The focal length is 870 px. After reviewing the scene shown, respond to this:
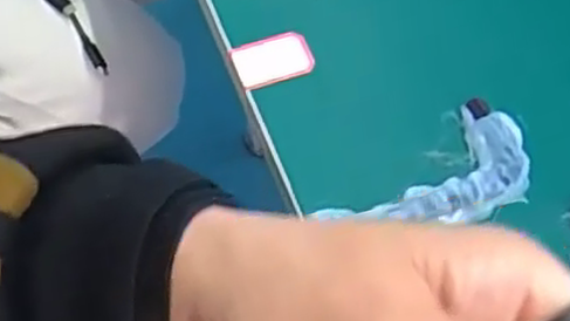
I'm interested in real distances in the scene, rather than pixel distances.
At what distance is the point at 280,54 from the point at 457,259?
0.697 feet

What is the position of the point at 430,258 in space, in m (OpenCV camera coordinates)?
(0.033, 0.022, 0.200)

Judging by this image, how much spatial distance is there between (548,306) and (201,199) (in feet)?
0.292

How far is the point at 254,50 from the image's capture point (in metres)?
0.400

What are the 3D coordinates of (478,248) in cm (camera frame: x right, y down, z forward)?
(4.4, 2.0, 20.4)

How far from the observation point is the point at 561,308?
0.656ft

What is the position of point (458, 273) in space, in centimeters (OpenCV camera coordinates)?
(3.9, 2.5, 20.0)

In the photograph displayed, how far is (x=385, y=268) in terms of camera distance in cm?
19.7

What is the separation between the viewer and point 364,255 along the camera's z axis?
0.201 meters

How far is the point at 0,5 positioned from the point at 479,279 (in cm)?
49.5

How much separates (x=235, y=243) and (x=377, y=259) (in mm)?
38

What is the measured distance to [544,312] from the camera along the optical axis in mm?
199

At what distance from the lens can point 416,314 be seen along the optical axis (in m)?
0.190

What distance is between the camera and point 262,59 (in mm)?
398

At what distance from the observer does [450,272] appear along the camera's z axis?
0.655ft

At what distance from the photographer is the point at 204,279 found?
213 mm
